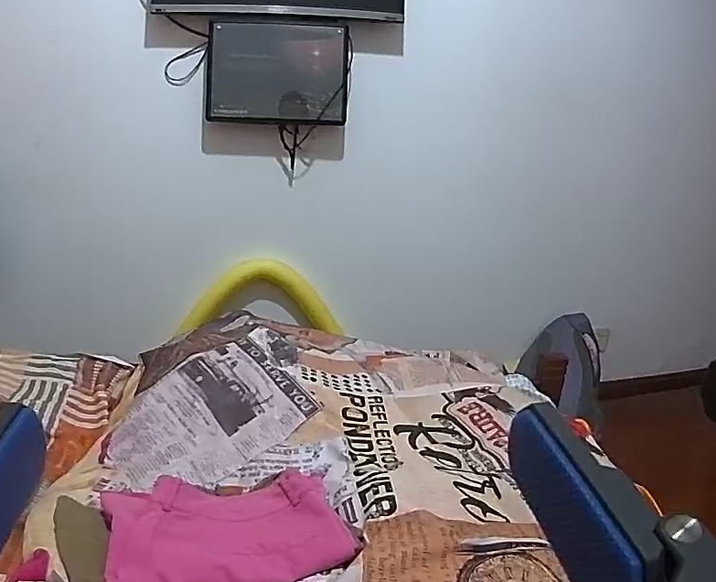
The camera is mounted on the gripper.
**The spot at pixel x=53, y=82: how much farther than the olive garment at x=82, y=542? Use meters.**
0.90

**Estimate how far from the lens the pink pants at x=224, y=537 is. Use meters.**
0.55

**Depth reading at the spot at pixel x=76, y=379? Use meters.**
1.03

